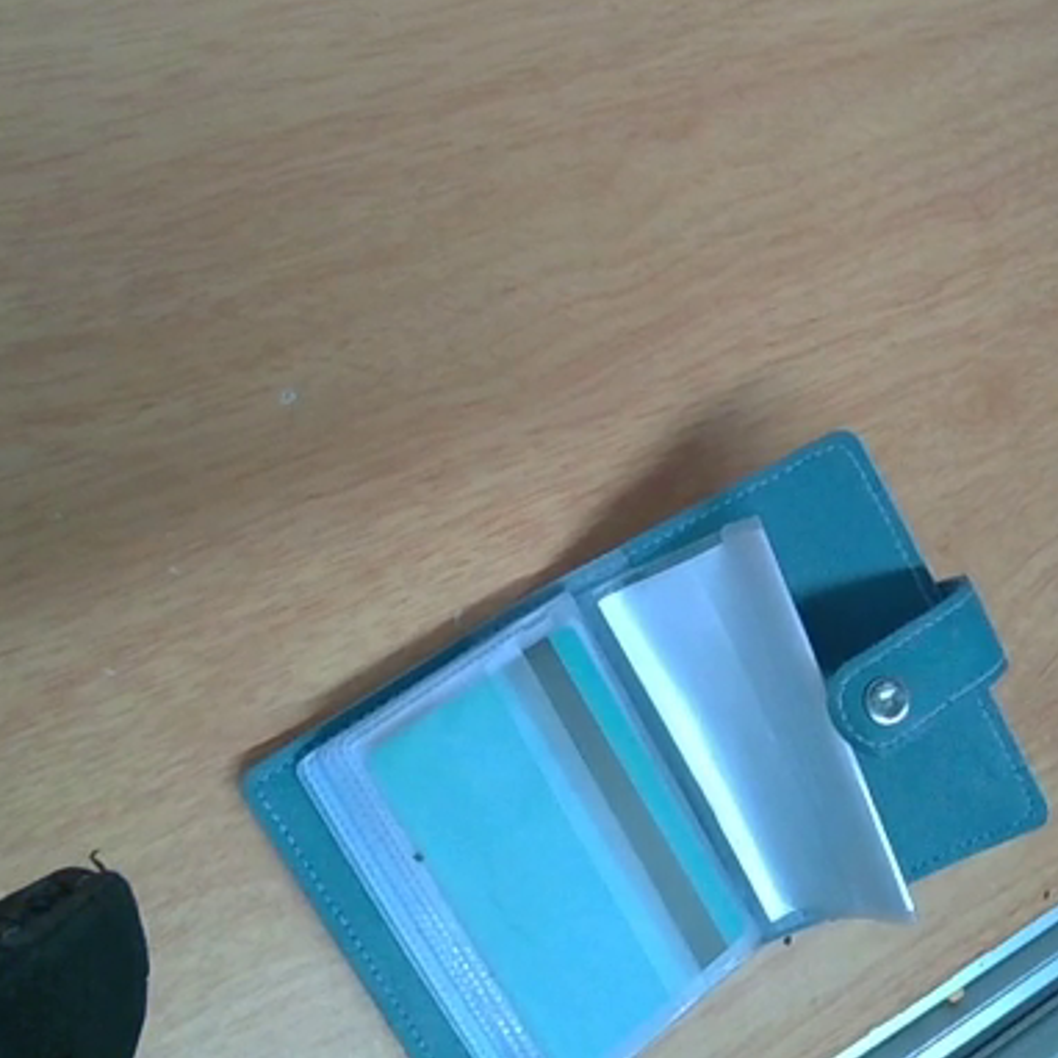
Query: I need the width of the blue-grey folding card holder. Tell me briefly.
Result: Best guess: 9.8 cm.
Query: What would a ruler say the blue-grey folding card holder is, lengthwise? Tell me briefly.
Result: My estimate is 15.2 cm.
